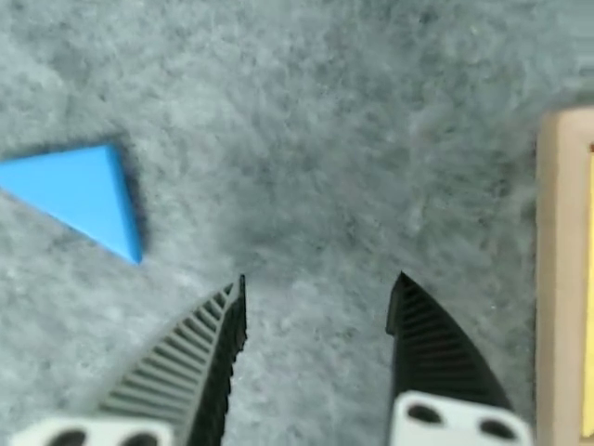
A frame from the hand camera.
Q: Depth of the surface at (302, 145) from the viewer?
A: Maybe 11.6 cm.
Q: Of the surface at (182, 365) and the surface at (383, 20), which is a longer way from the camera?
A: The surface at (383, 20), by depth.
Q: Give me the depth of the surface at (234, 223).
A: Its depth is about 12.1 cm.
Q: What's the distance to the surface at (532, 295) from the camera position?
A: 12.8 cm, roughly.
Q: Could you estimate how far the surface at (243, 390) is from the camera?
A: The camera is 13.3 cm from the surface at (243, 390).
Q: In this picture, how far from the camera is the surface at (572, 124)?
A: I'd estimate 11.1 cm.
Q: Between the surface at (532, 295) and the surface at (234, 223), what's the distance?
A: Somewhere around 9.2 cm.
